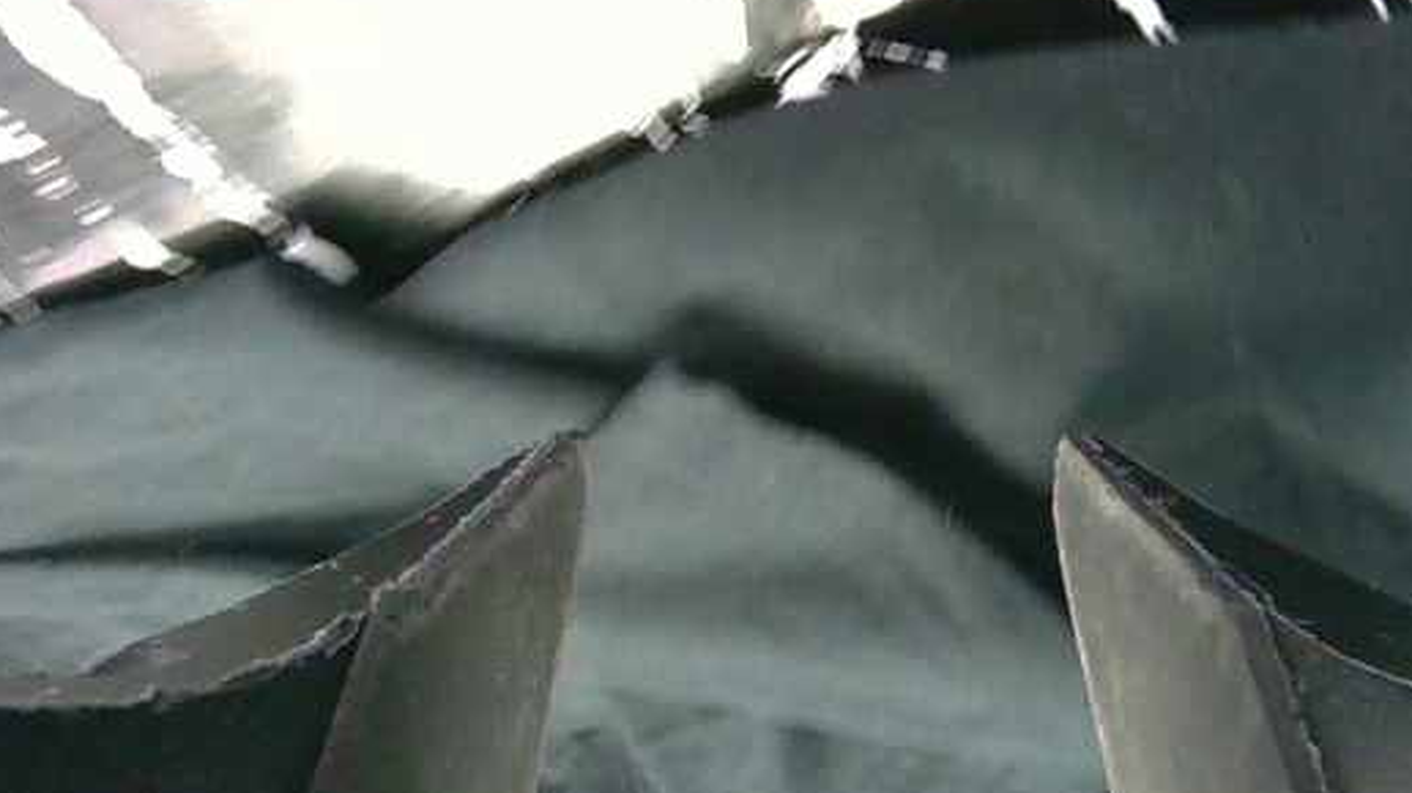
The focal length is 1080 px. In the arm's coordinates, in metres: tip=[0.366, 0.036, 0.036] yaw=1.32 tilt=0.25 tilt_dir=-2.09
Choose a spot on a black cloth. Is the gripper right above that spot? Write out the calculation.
Black cloth: at (827, 324)
Spot straight below the gripper: (842, 373)
Gap right in the image ≈ -0.003 m
Gap up in the image ≈ 0.011 m
Image right, in the arm's axes = (cos(yaw), sin(yaw)) = (cos(1.32), sin(1.32)) = (0.248, 0.969)
Image up, in the arm's axes = (-sin(yaw), cos(yaw)) = (-0.969, 0.248)
Move = gap right * image right + gap up * image up = -0.003 * (0.248, 0.969) + 0.011 * (-0.969, 0.248) = (-0.011, 0.000) m
Target = tip + move = (0.366, 0.036) + (-0.011, 0.000) = (0.355, 0.036) m
Distance to move = sqrt((-0.011)^2 + 0.000^2) = 0.011 m
Lined up (within 0.02 m)? 0.011 < 0.02, so yes
